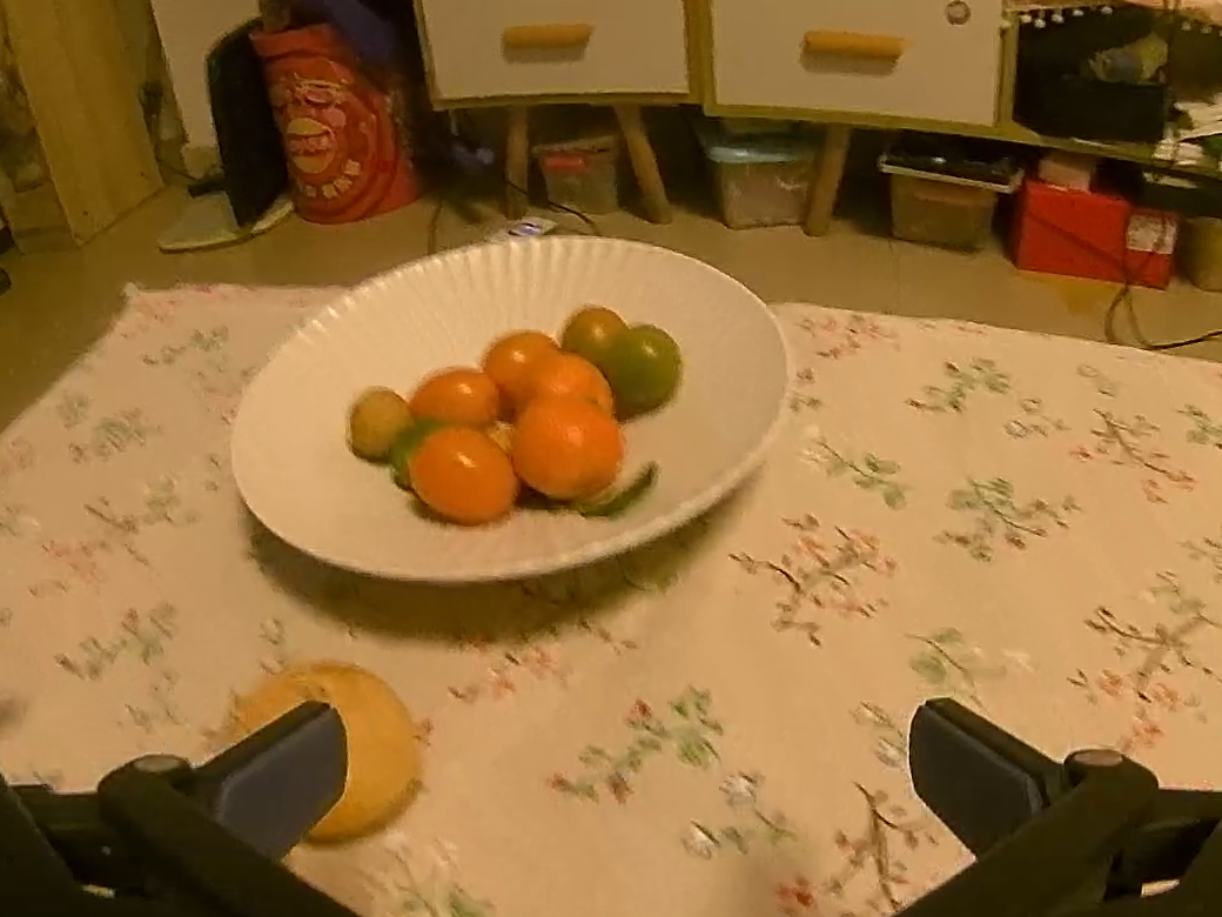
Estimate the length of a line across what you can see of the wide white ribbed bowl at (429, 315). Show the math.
Physical size ≈ 20.9 cm
Opposite edges: (231, 465), (787, 354)
Apparent size = √((787 - 231)² + (465 - 354)²) = 567 px
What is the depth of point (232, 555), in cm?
31.8
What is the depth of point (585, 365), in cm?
32.4
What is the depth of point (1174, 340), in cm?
92.6
